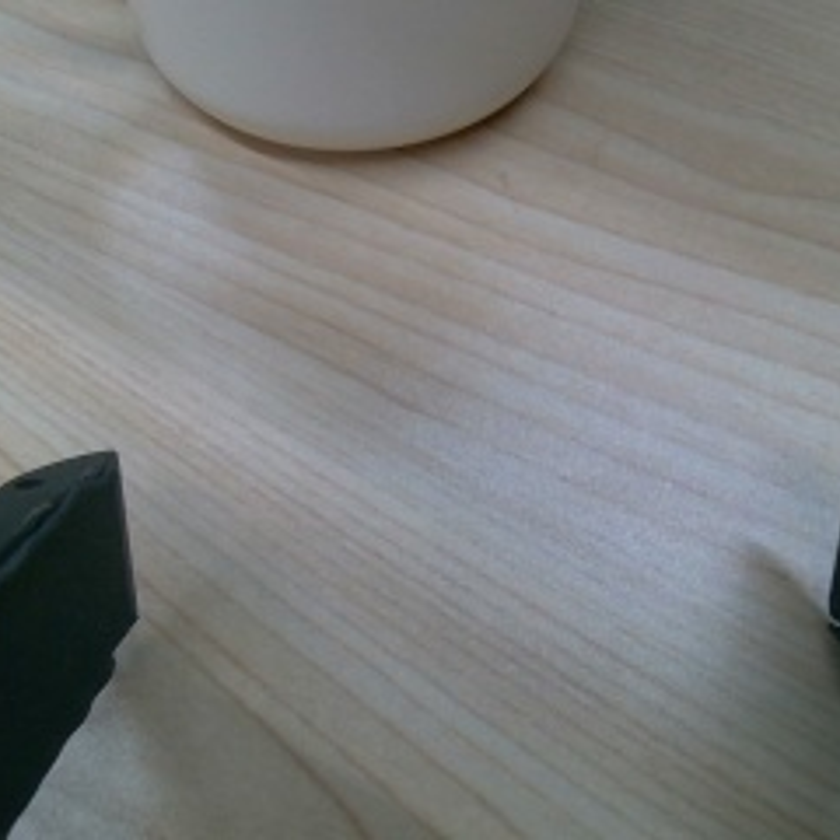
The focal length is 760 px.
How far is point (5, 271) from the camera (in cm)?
12.6
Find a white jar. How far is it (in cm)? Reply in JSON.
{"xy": [330, 75], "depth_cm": 11.9}
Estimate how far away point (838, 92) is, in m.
0.143
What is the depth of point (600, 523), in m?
0.105
